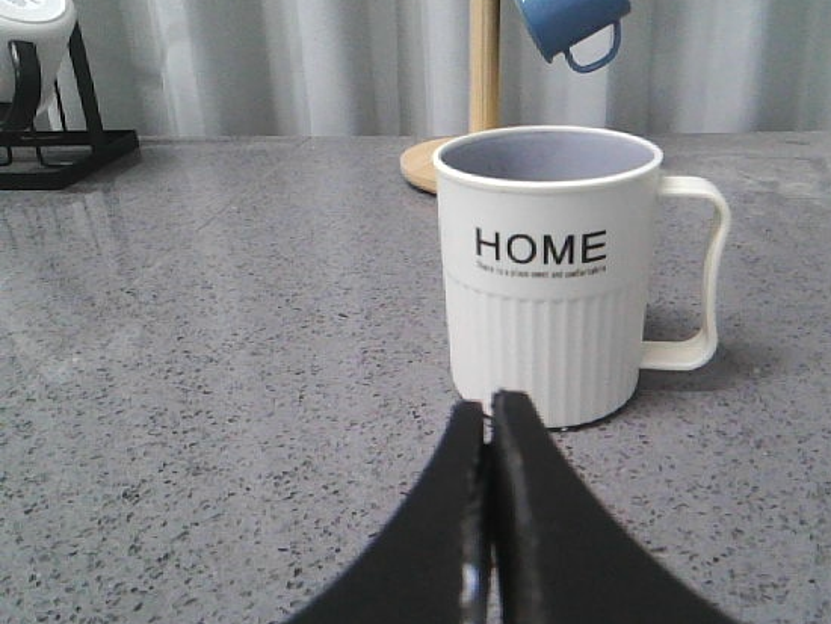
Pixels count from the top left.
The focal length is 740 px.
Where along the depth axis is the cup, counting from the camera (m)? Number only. 0.240
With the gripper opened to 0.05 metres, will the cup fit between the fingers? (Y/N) N.
